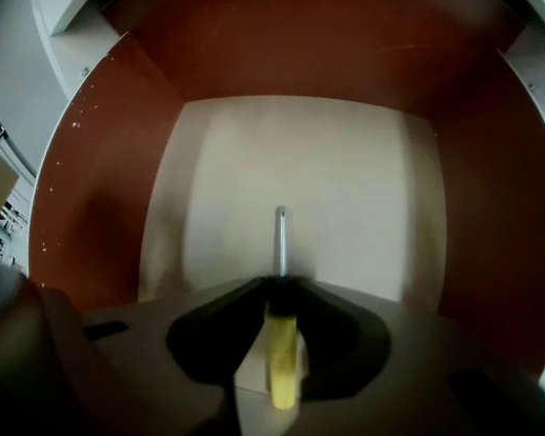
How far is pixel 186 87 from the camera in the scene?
12.8 cm

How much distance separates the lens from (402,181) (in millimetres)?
99

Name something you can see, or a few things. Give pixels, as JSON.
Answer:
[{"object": "open drawer", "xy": [114, 178]}]

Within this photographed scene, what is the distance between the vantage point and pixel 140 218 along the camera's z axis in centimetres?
13.1

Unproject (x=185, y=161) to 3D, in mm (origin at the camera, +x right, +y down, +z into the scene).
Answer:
(-83, -52, 136)

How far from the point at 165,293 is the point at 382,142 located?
0.229 m

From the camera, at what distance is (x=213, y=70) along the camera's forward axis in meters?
0.107

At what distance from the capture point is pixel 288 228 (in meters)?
0.112

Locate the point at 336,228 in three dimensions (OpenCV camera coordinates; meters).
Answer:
(0.044, 0.007, 0.106)

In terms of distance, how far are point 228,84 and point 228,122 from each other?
0.134 ft

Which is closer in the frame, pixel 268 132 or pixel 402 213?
pixel 402 213

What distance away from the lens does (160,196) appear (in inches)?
5.38

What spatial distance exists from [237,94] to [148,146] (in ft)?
0.335

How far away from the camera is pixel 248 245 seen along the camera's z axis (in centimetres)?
11.6

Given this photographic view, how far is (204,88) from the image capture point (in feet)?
0.427

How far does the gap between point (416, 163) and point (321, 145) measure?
0.275 feet
